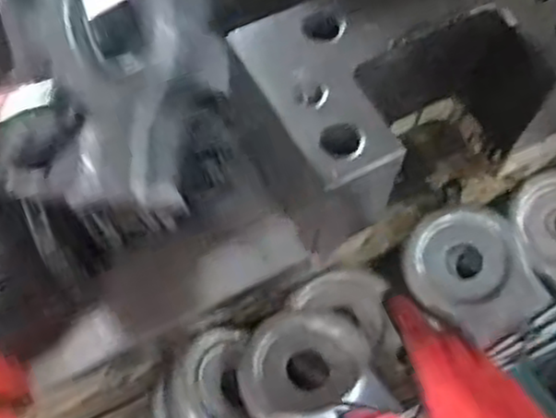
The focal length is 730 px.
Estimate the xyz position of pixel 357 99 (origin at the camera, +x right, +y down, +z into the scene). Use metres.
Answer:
(0.050, -0.070, 0.467)

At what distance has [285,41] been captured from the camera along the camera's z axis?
492 mm

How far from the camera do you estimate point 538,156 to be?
0.62m

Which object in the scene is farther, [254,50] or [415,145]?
[415,145]

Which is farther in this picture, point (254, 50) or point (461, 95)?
point (461, 95)

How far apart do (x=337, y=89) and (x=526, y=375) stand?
0.69m

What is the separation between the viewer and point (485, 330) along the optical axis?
557 mm

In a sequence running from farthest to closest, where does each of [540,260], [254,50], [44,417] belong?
[540,260], [44,417], [254,50]

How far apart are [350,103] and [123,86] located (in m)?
0.19

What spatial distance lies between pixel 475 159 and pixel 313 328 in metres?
0.22

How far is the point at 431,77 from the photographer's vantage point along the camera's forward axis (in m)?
0.61

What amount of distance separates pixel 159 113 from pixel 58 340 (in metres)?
0.10

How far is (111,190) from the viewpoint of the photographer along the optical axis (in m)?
0.31

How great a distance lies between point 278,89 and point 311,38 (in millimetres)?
44

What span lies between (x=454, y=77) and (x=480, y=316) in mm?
192

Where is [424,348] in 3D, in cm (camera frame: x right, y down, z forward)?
(9.2, 8.8, 46.1)

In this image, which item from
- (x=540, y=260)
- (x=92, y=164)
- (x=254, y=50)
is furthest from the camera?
(x=540, y=260)

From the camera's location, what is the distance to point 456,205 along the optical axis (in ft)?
2.11

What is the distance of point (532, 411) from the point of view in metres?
0.43

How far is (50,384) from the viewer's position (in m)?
0.55

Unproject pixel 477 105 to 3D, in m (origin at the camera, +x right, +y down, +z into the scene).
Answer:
(0.158, -0.082, 0.586)

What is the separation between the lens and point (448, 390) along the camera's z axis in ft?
1.44
